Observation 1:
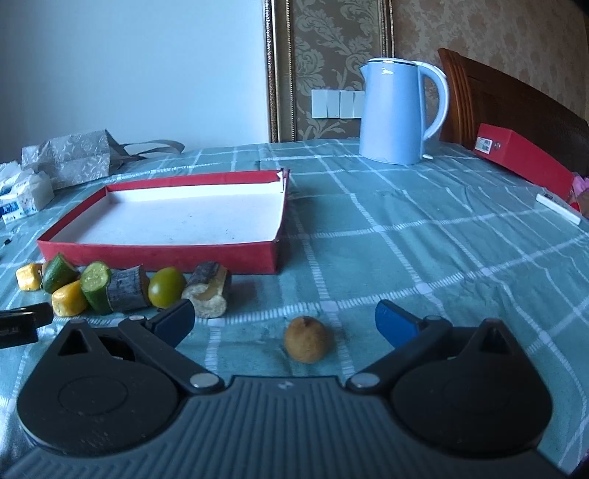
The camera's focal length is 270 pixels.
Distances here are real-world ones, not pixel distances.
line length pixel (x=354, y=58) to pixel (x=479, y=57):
25.6 inches
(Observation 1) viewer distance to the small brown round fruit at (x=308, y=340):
6.2 inches
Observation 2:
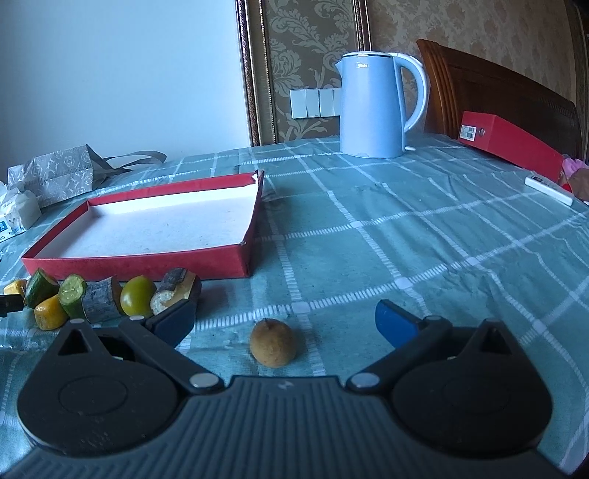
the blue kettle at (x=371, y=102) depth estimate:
19.7 inches
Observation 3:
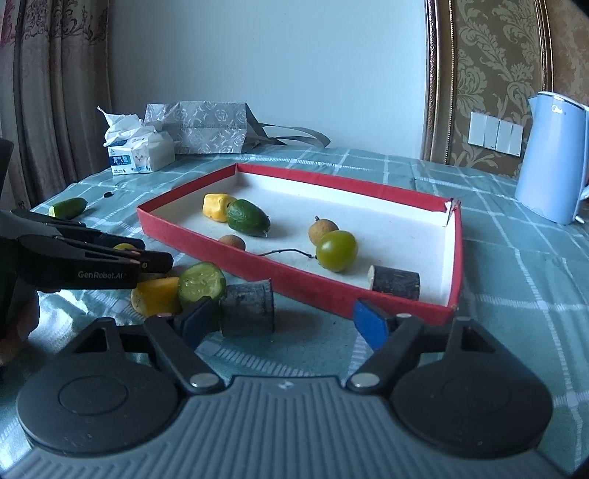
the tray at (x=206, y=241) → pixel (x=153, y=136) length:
16.1 inches
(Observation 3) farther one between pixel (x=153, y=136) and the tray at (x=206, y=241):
pixel (x=153, y=136)
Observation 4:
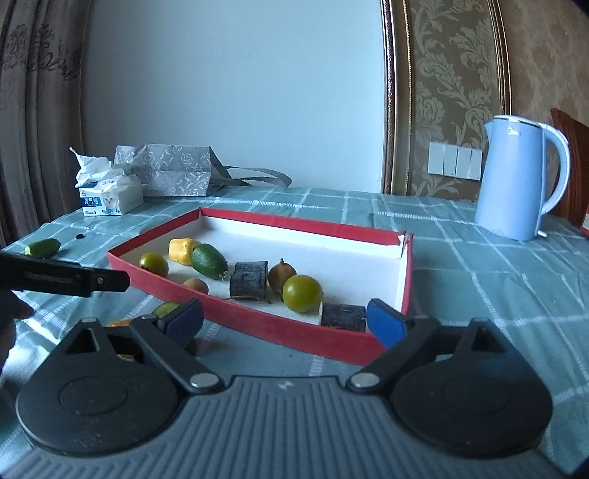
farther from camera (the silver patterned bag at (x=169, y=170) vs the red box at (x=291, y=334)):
the silver patterned bag
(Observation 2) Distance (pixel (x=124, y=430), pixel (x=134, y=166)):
29.8 inches
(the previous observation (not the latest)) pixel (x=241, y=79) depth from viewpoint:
30.9 inches
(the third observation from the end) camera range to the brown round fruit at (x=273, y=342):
5.9 inches
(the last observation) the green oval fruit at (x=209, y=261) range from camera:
11.0 inches
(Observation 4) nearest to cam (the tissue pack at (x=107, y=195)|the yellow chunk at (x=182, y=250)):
the yellow chunk
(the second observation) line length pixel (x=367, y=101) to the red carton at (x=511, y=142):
14.9 inches
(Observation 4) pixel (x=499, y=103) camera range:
21.5 inches
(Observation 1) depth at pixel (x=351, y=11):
24.2 inches
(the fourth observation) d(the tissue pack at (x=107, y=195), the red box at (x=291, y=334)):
20.1 inches
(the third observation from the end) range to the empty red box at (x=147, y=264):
8.8 inches
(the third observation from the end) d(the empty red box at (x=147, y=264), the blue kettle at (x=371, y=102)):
19.9 inches
